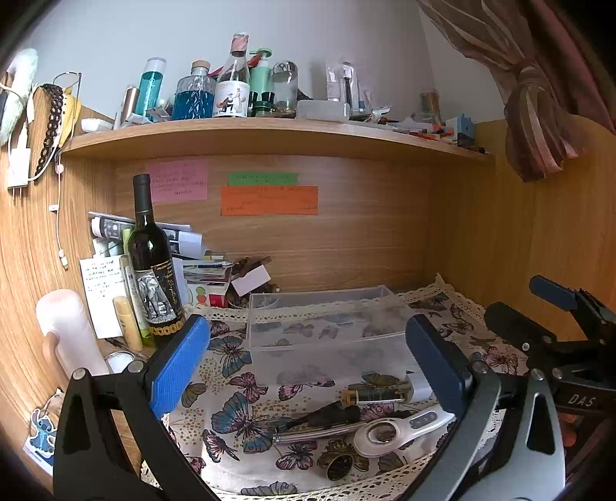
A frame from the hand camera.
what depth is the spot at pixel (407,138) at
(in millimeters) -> 290 millimeters, roughly.
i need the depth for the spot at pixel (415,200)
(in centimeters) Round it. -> It's roughly 56 centimeters from the lens.
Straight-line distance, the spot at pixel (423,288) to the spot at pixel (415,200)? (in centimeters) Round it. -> Looks like 23 centimeters.
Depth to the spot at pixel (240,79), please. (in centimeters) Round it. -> 26 centimeters from the camera.
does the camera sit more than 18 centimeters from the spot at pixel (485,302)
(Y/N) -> Y
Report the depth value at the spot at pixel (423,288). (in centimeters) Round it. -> Looks like 54 centimeters.
